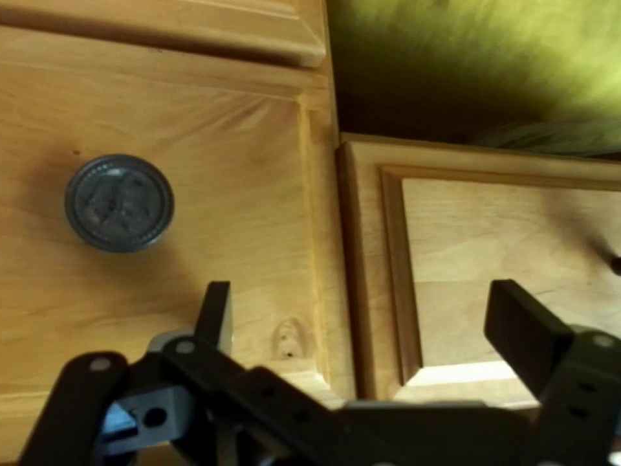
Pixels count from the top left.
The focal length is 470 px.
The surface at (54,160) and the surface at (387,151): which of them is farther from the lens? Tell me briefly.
Farther: the surface at (387,151)
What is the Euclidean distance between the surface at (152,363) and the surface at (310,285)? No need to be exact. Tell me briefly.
approx 76 millimetres
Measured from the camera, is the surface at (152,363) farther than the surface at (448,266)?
no
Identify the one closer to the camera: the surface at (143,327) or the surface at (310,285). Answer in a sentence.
It looks like the surface at (143,327) is nearer.
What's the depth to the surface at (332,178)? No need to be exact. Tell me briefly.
198 millimetres from the camera.
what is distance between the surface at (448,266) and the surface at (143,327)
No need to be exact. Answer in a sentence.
The distance is about 118 millimetres.
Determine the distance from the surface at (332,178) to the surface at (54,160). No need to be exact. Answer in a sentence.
It's about 104 millimetres.
